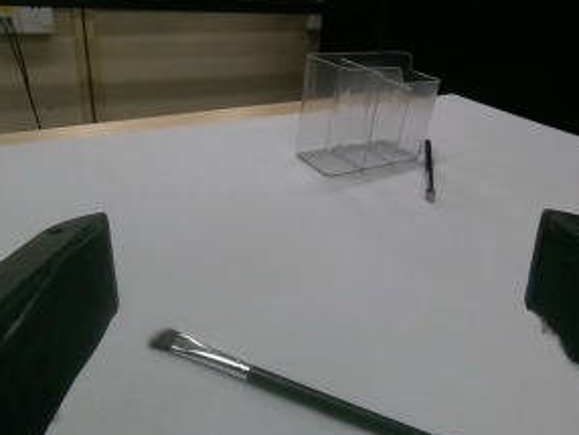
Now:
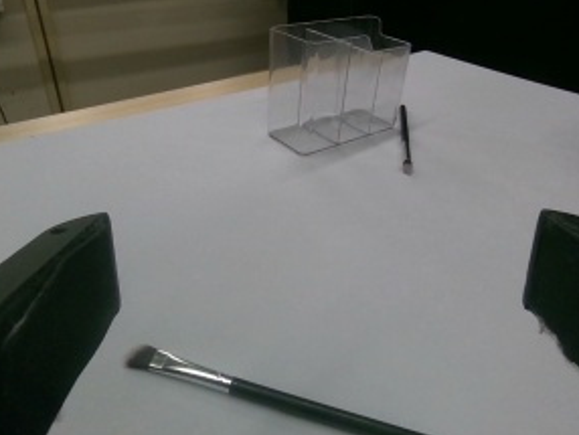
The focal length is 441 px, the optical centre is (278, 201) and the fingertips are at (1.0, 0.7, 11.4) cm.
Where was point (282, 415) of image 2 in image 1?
[295, 405]
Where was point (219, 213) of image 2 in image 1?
[244, 220]
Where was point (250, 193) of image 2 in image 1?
[275, 205]
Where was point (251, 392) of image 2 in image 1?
[268, 380]
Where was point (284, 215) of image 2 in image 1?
[307, 228]
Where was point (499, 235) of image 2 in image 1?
[516, 263]
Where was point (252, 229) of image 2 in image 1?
[275, 237]
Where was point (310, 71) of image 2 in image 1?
[341, 103]
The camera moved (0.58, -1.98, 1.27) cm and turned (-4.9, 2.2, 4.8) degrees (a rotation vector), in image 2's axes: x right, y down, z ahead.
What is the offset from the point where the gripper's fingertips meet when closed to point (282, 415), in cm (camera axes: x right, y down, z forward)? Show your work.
Match in image 1: (295, 405)
Lens distortion: small
Corrected for the turn = (295, 405) rotated by (4.9, -2.2, -4.8) degrees = (293, 359)
Parallax in y = 359 - 415 = -56 px
Pixels from centre = 359 - 201 = 158 px
Depth = (focal length × move down - pixels from centre × move ahead) / parallax = (441 × (-1.98) - 158 × 1.27) / (-56) = (-873.18 - 200.66) / (-56) = -1073.84 / (-56) = 19.2 cm
Right of the camera = (x - centre x) × depth / focal length = (282 - 278) × 19.2 / 441 = 0.2 cm
Down from the camera = (y - centre y) × depth / focal length = (415 - 201) × 19.2 / 441 = 9.3 cm
From the fingertips = (right, down, depth) - fingertips = (0.2, 9.3, 19.2) - (1.0, 0.7, 11.4) = (-0.8, 8.6, 7.8) cm
Is that point where the fingertips would close? no
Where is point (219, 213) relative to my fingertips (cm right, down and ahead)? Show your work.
Match in image 1: (244, 220)
Lens distortion: small
Corrected for the turn = (244, 220) rotated by (4.9, -2.2, -4.8) degrees = (227, 186)
Parallax in y = 186 - 213 = -27 px
Pixels from centre = 186 - 201 = -15 px
Depth = (focal length × move down - pixels from centre × move ahead) / parallax = (441 × (-1.98) - (-15) × 1.27) / (-27) = (-873.18 - (-19.05)) / (-27) = -854.13 / (-27) = 31.6 cm
Right of the camera = (x - centre x) × depth / focal length = (219 - 278) × 31.6 / 441 = -4.2 cm
Down from the camera = (y - centre y) × depth / focal length = (213 - 201) × 31.6 / 441 = 0.9 cm
From the fingertips = (right, down, depth) - fingertips = (-4.2, 0.9, 31.6) - (1.0, 0.7, 11.4) = (-5.2, 0.2, 20.2) cm
Is that point where the fingertips would close? no
